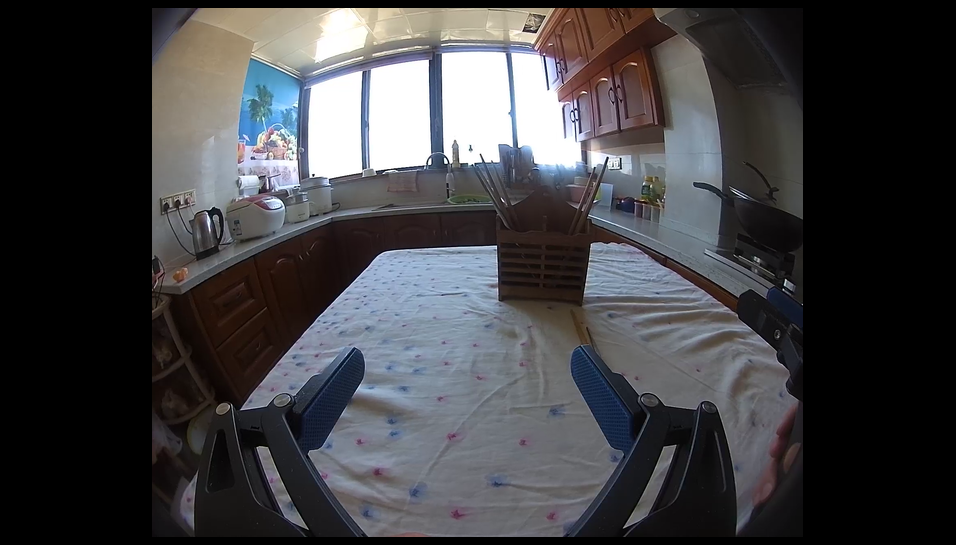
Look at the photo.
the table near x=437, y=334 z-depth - 0.3 m
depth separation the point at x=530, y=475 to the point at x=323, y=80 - 1.5 m
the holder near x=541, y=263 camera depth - 0.4 m
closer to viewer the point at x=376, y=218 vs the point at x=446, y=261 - the point at x=446, y=261
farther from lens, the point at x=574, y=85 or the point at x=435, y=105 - the point at x=435, y=105
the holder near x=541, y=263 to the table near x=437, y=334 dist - 0.2 m
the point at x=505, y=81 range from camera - 1.7 m
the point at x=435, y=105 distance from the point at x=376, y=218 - 1.2 m
